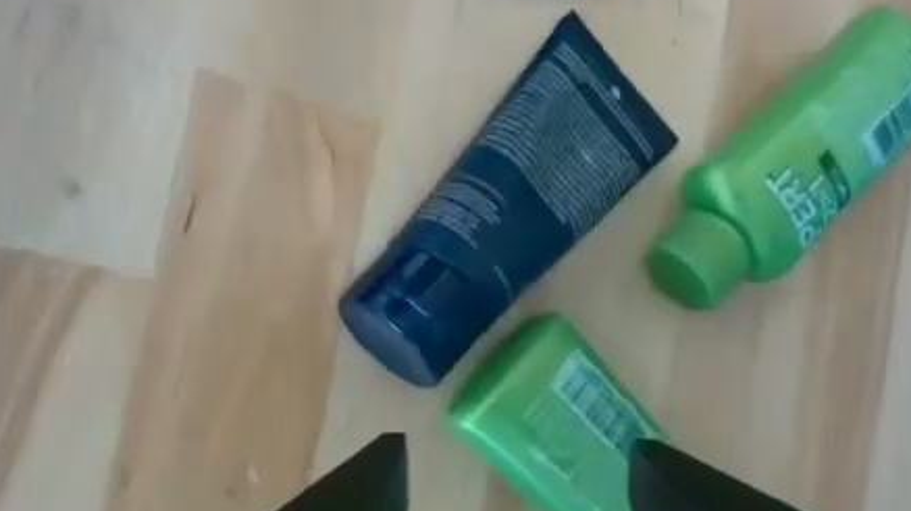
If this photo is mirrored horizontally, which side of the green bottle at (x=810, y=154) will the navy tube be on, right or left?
right
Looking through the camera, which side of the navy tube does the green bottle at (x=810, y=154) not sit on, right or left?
left
